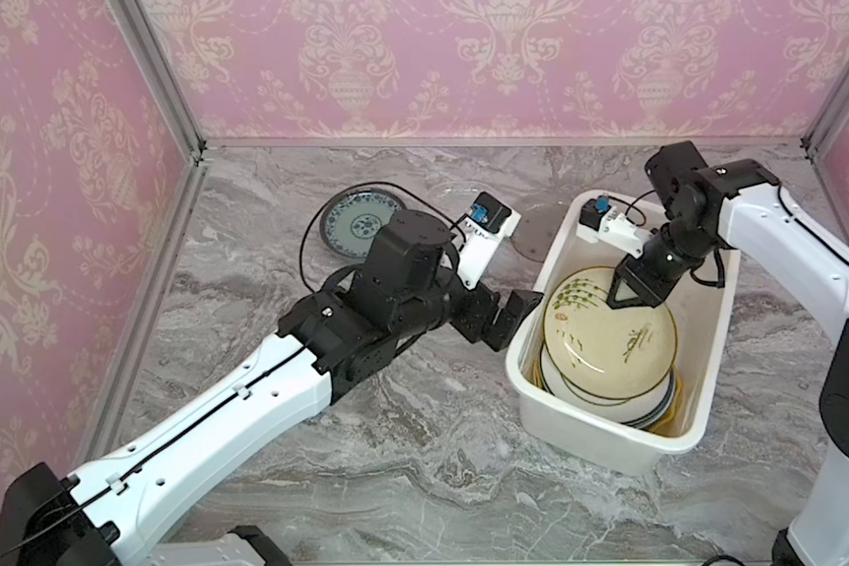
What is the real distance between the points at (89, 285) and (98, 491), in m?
0.634
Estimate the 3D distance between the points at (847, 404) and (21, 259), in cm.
91.4
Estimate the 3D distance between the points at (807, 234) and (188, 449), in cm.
53.3
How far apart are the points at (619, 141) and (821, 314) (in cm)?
75.0
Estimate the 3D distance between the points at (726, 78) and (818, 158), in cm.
28.7
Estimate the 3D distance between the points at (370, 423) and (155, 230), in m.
0.558
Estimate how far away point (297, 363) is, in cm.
51.2
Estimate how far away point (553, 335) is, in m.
0.893
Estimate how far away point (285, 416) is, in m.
0.507
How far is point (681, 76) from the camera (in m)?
1.158
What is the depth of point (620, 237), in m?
0.814
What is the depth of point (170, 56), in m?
1.127
